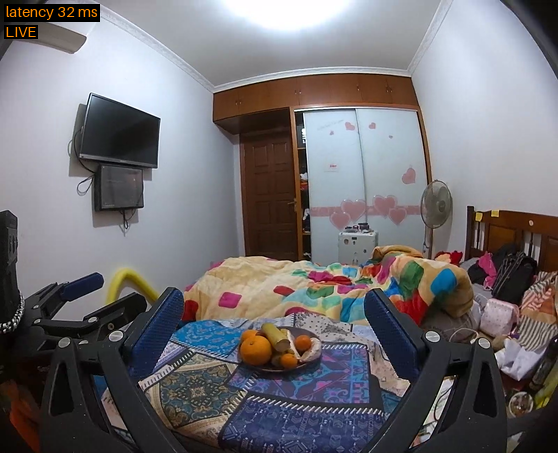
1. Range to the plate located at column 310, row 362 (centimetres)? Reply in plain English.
41 cm from the camera.
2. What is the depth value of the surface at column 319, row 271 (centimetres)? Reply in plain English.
Around 123 cm.
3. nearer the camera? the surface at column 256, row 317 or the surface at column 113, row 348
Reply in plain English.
I'd say the surface at column 113, row 348.
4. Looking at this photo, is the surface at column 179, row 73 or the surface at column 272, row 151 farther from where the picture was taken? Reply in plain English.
The surface at column 272, row 151 is the more distant one.
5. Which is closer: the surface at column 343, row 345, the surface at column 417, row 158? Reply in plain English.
The surface at column 343, row 345 is closest.
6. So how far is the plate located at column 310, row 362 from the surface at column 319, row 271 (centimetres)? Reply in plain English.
Just about 85 cm.
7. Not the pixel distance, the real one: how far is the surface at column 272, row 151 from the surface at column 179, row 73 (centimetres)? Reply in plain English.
Around 169 cm, point to point.
